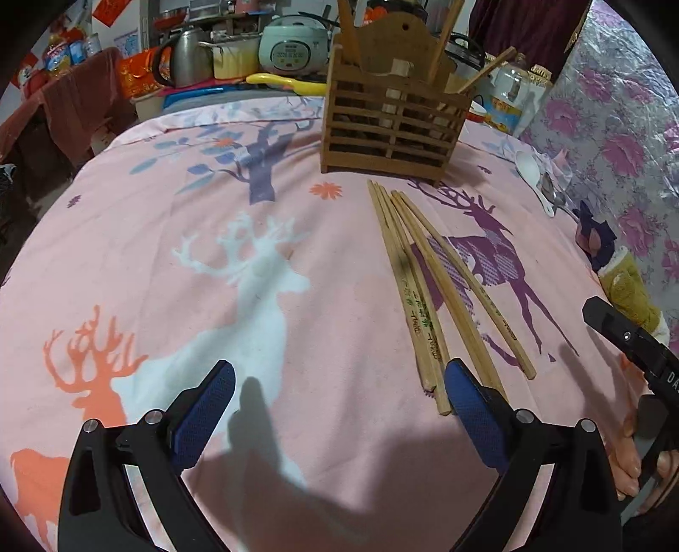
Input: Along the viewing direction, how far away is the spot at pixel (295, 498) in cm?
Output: 9.2
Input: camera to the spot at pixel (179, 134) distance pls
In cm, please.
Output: 29.1
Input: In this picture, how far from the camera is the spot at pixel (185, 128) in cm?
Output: 30.6
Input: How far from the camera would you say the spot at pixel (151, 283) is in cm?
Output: 14.4
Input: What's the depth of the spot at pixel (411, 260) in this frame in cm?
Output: 18.8
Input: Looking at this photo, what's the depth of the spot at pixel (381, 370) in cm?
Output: 13.8
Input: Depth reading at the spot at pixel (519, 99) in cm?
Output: 47.3
